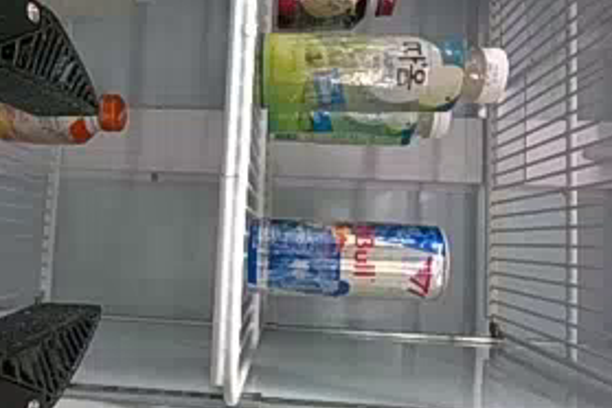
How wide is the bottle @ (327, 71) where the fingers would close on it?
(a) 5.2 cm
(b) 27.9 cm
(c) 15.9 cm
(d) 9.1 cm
a
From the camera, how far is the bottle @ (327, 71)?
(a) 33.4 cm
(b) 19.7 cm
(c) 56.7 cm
a
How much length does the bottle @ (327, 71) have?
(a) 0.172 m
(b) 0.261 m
a
